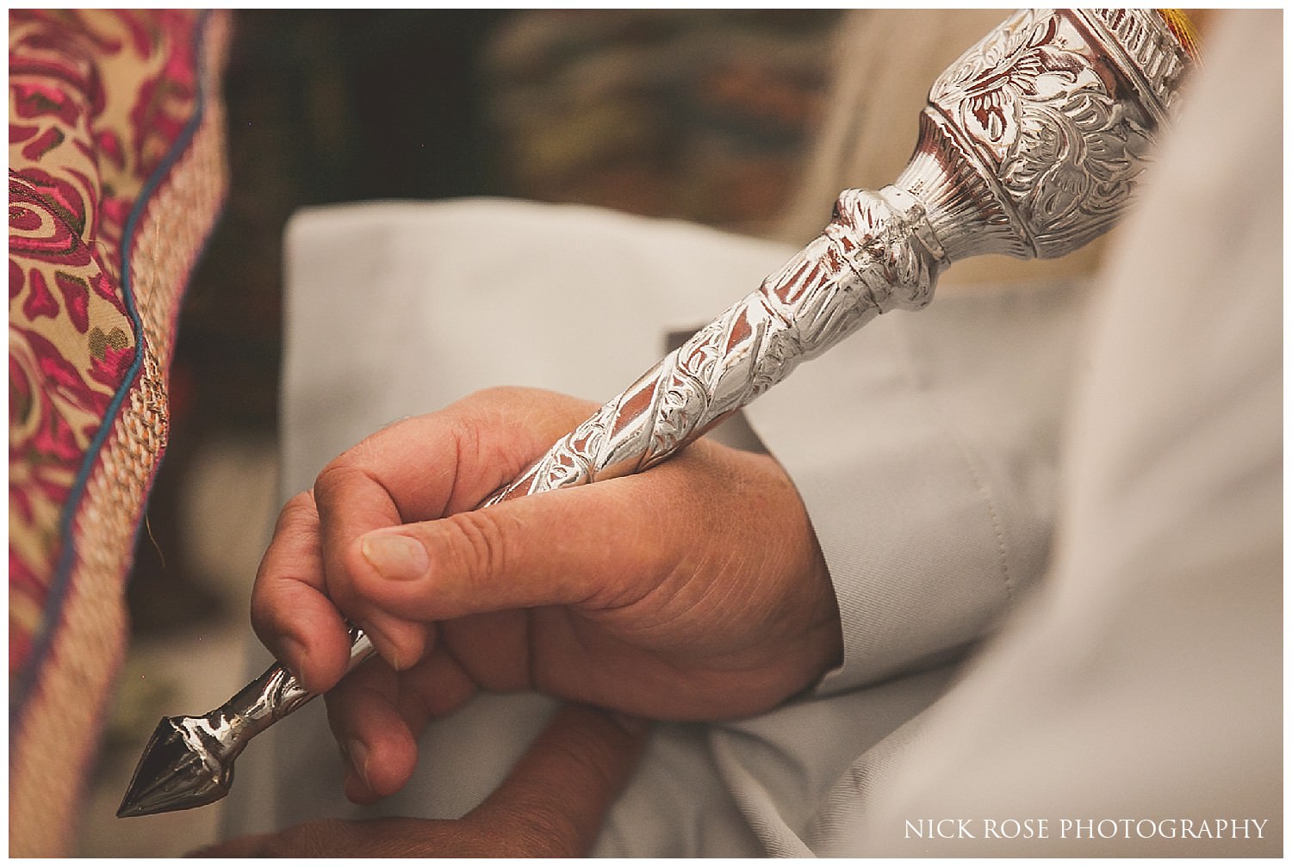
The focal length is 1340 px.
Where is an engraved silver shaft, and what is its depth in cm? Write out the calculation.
Pixel: (870, 257)
Edges: (126, 808), (1172, 33)
Size in the image = √((1172 − 126)² + (808 − 33)²) = 1302 px
Actual size ≈ 28.0 cm
Depth = focal length × actual size / size in the image = 1340 × 28.0 / 1302 = 28.8 cm
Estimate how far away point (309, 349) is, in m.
0.396
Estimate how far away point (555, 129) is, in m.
0.429
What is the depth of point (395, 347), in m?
0.393
